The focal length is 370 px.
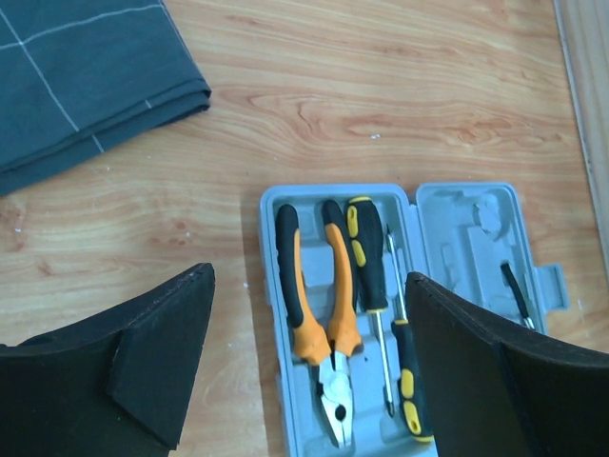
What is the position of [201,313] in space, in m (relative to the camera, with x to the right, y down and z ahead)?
(-0.039, 0.030, 0.134)

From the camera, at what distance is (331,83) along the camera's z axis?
0.31 m

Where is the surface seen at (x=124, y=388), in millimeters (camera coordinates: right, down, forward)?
(-41, 34, 80)

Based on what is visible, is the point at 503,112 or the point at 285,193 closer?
the point at 285,193

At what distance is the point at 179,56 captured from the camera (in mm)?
235

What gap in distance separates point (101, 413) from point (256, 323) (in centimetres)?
18.0

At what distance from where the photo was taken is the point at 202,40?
272 mm

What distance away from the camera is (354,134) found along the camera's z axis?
0.31m

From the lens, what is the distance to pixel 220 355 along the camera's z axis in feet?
0.78

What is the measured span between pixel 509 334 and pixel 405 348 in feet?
0.63

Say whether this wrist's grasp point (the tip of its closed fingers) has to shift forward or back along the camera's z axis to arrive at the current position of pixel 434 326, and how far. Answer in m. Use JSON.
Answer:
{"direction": "back", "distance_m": 0.037}

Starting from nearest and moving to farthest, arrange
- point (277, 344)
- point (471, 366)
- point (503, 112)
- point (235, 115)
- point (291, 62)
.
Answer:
point (471, 366)
point (277, 344)
point (235, 115)
point (291, 62)
point (503, 112)

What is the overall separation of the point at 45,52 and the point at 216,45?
0.11 m

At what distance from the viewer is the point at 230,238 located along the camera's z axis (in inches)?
9.99

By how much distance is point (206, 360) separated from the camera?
233 mm

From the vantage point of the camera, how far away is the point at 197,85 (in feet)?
0.77

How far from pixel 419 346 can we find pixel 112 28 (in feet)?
0.81

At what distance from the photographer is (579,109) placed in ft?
1.46

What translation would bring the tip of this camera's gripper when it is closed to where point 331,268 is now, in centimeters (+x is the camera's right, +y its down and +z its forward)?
(1.5, 0.7, 10.8)

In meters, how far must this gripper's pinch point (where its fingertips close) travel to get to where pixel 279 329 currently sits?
0.09

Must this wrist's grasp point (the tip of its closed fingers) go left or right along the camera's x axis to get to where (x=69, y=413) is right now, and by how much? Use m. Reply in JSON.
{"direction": "left", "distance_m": 0.041}

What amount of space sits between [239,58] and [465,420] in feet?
0.91

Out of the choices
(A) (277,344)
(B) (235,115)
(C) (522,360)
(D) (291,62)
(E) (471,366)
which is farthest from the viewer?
(D) (291,62)

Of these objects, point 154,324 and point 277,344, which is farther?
point 277,344

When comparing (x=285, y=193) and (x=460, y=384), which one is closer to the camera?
(x=460, y=384)

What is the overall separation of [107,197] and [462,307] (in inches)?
8.40

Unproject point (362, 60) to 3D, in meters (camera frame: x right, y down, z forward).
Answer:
(0.046, -0.153, 0.330)
